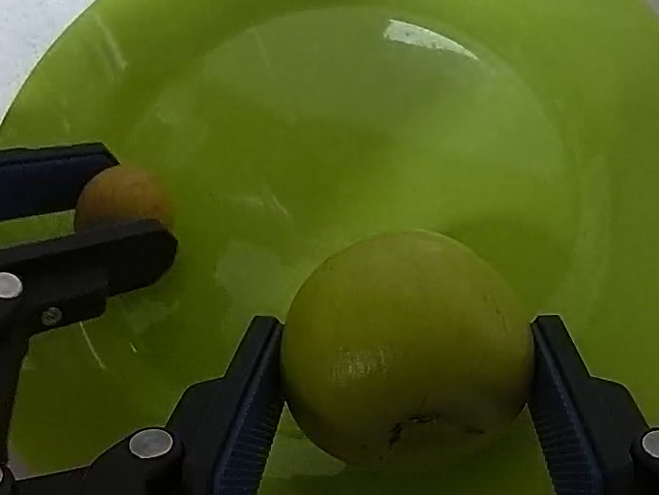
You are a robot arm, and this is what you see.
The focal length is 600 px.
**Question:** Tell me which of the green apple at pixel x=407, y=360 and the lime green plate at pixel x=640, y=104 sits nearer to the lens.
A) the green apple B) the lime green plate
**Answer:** A

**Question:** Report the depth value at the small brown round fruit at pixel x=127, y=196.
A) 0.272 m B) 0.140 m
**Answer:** B

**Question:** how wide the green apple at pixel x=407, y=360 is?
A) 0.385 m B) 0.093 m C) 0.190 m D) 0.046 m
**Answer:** D

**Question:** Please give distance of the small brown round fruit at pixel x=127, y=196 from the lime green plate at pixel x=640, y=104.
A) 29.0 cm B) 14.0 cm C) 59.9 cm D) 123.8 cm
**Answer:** B

